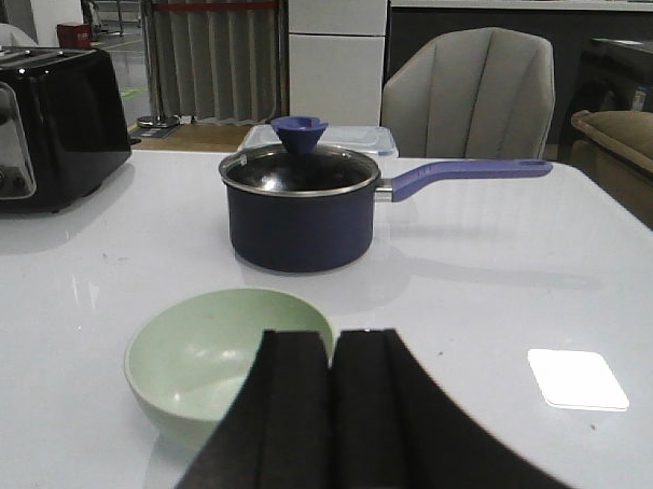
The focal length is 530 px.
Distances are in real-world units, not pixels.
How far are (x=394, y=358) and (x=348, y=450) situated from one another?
0.94 inches

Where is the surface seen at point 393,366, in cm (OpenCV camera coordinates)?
(1.2, 2.3, 9.9)

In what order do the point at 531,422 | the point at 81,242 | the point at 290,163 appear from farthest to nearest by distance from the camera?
the point at 81,242 > the point at 290,163 > the point at 531,422

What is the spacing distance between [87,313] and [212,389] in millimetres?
158

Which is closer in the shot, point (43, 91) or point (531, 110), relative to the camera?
point (43, 91)

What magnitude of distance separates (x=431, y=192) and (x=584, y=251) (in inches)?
9.01

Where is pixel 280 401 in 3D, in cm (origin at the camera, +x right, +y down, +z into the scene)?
(-0.8, 2.6, 9.0)

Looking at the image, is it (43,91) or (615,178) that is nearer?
(43,91)

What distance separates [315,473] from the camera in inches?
2.98

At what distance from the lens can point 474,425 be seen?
0.082m

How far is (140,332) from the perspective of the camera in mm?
366

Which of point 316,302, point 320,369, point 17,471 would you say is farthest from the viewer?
point 316,302

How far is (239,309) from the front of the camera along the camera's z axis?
41.9 centimetres

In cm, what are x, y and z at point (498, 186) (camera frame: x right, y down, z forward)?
(25.8, -8.7, 80.2)

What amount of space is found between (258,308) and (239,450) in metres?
0.342

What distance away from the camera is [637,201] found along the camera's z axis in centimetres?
137.1

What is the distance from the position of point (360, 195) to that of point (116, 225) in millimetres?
309

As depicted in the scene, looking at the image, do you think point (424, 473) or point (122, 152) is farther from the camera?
point (122, 152)

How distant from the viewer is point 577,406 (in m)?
0.389

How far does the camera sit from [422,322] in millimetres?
479

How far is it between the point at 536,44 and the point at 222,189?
1.115 m

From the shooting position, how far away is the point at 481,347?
1.470 ft

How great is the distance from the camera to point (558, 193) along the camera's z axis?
779 mm
